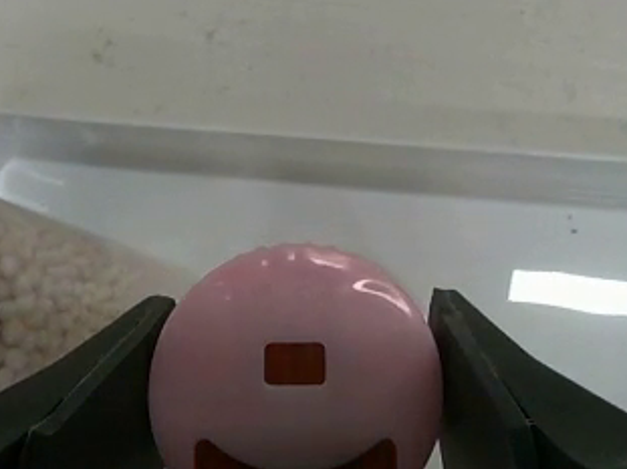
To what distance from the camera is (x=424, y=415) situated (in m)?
0.126

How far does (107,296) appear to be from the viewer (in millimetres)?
179

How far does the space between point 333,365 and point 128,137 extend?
6.31 inches

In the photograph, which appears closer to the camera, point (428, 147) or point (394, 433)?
point (394, 433)

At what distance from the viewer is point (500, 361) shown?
105mm

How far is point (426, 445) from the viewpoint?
128 mm

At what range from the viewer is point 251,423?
12.5 cm

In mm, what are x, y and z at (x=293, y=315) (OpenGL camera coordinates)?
(-3, -13, -128)

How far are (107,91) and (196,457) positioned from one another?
196mm

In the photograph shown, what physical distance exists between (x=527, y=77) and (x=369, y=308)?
0.533 ft

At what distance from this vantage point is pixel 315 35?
0.921 feet

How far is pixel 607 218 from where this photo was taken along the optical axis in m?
0.247

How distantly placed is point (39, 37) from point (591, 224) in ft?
0.699

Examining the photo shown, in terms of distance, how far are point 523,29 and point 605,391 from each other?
122 millimetres

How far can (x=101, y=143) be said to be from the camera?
0.270 m

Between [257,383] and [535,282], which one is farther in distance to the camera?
[535,282]

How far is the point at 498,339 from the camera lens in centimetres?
11.4

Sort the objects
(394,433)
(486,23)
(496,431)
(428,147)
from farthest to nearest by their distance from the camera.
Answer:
(486,23) > (428,147) > (394,433) > (496,431)

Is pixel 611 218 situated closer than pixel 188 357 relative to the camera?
No

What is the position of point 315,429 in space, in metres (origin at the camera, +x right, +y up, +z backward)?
(0.000, -0.030, -0.125)

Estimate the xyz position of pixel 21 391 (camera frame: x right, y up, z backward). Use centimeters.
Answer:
(-3.6, -1.9, -9.9)

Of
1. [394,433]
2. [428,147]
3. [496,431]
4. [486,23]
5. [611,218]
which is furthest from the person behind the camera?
[486,23]

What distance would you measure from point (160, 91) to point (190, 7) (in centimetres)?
3.4
